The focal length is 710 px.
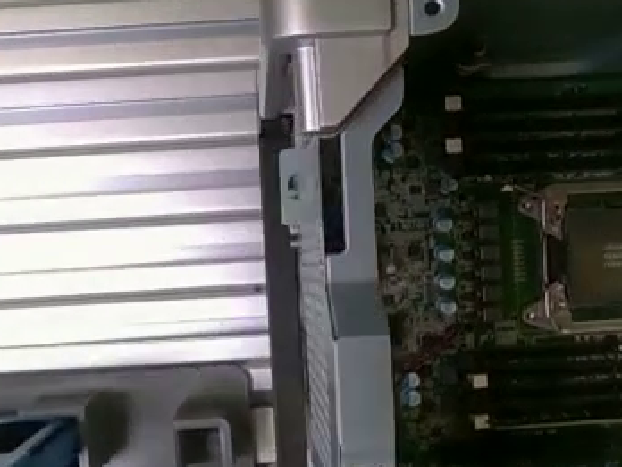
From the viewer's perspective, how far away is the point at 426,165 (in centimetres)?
36.3

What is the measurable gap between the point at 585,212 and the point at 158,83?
22.9 cm

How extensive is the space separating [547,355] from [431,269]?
7.4 centimetres

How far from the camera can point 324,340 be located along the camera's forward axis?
233 millimetres

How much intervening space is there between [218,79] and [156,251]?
9.6 cm

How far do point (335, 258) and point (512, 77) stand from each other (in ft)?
0.62

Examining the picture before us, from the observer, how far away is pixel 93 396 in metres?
0.35

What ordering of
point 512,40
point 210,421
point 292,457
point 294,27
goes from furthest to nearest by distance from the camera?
point 292,457 → point 210,421 → point 512,40 → point 294,27

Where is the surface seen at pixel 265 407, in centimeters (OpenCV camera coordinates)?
(-2.5, 9.3, 37.2)

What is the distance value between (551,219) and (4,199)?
283 mm

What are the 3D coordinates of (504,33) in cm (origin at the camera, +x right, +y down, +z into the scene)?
(7.6, -7.9, 29.3)

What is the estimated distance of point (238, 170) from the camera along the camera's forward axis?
378mm

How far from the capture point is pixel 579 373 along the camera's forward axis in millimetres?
363

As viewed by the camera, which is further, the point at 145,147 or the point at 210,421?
the point at 145,147

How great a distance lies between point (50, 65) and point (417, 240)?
0.697 ft

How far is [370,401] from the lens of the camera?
0.21 m

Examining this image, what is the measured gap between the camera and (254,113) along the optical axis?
1.245 ft

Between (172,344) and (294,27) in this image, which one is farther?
(172,344)

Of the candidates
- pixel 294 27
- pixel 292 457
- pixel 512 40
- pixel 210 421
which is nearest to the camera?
pixel 294 27

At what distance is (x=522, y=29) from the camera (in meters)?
0.29

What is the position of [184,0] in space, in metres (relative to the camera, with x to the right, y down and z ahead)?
(-0.067, -0.122, 0.380)

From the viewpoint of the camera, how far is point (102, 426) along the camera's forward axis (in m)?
0.35

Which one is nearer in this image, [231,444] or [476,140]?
[231,444]
